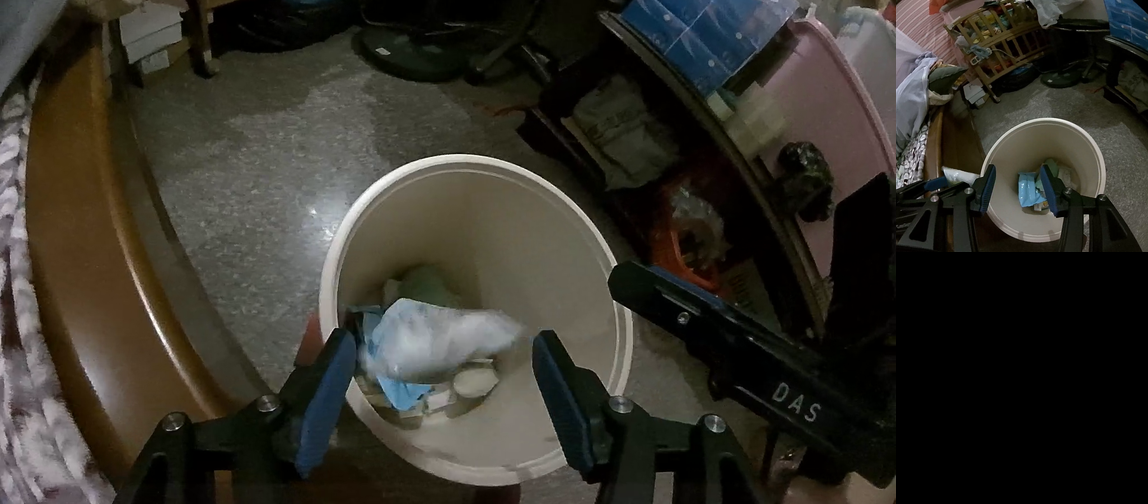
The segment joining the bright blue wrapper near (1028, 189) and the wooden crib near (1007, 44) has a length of 96.0 cm.
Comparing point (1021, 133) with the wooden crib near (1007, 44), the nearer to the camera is point (1021, 133).
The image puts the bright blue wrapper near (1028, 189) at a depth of 33.8 cm.
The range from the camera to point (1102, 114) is 62.3 cm.
